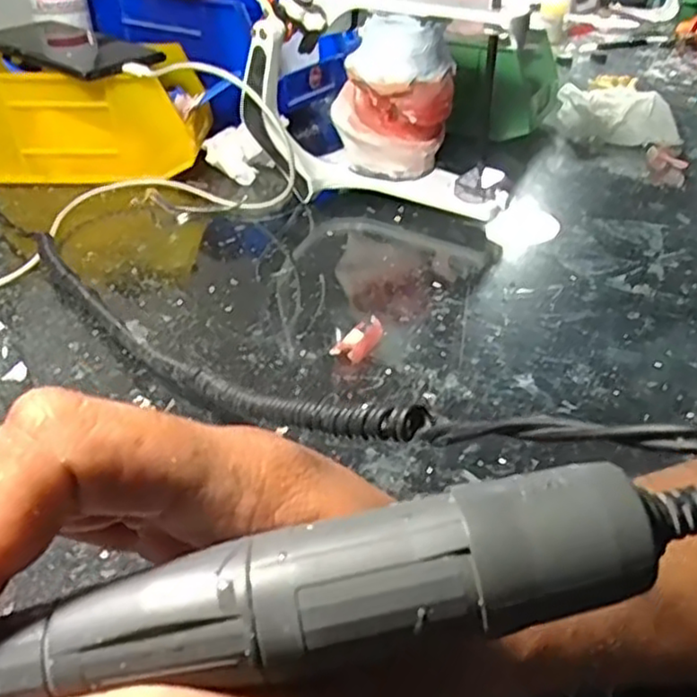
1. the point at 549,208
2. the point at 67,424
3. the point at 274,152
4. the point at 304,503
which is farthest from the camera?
the point at 549,208

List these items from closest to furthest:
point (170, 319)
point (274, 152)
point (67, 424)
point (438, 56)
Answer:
point (67, 424) → point (170, 319) → point (438, 56) → point (274, 152)

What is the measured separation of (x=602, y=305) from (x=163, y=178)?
351 mm

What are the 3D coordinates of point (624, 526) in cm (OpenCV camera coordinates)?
(5.0, 3.2, 12.7)

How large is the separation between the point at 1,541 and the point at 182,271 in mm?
342

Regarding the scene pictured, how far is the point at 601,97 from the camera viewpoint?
25.29 inches

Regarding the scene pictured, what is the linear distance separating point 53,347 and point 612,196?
1.378ft

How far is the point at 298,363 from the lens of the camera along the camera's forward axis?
1.235 ft

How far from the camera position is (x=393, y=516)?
0.134 metres

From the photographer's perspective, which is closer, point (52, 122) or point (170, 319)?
point (170, 319)

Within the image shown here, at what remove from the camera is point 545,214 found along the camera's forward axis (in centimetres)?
70.4

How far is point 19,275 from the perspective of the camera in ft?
1.480

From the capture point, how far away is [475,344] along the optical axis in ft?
1.275

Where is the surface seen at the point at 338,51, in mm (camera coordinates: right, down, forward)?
(-10, -287, 660)

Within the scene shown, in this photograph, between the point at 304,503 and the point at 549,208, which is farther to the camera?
the point at 549,208

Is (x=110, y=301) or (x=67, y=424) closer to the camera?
(x=67, y=424)

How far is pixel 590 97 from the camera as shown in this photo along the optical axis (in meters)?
0.639

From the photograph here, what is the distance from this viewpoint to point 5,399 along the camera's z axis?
35.8 cm

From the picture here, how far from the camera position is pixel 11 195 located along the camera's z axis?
0.548 meters

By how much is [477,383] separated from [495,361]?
0.073 feet

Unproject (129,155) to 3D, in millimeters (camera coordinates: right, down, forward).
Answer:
(-172, -152, 549)

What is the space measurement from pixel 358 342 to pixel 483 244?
0.170m

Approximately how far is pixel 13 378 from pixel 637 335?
0.337 m
